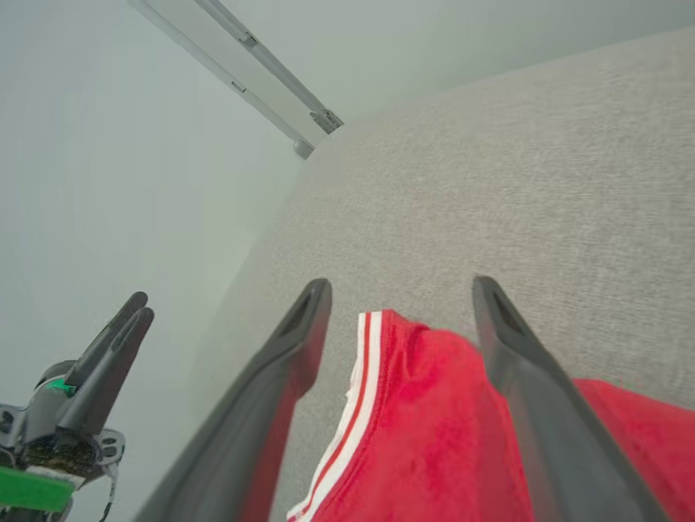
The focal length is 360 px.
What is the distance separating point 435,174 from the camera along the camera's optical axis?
0.311 meters

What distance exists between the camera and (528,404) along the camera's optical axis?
0.064 m

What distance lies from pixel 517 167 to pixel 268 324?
0.297 m

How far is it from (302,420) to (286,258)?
0.692 feet

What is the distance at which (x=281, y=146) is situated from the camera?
992mm

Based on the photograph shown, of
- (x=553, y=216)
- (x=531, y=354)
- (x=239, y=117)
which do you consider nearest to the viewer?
(x=531, y=354)

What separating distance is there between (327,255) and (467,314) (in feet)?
0.631

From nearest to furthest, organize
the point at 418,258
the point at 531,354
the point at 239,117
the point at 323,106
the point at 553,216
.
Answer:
the point at 531,354
the point at 553,216
the point at 418,258
the point at 239,117
the point at 323,106

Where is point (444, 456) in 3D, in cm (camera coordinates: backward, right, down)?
(-18.4, 5.1, 10.3)

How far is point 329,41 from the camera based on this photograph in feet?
2.607

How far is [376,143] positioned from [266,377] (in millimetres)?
389

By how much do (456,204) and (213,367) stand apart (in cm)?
35.5

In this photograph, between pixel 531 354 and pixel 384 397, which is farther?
pixel 384 397

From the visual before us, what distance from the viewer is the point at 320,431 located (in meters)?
0.272

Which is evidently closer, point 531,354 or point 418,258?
point 531,354

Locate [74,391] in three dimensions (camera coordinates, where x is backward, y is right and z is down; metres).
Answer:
(-0.246, -0.177, 0.084)

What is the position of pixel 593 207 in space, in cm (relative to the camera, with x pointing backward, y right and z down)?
(-19.1, 14.1, -3.1)

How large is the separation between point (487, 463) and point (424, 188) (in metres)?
0.218

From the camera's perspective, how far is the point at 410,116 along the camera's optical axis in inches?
15.78

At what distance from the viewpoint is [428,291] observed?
0.251m

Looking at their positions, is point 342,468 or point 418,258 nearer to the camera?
point 342,468

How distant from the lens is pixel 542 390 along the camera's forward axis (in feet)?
0.211

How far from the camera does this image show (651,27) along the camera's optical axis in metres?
0.430
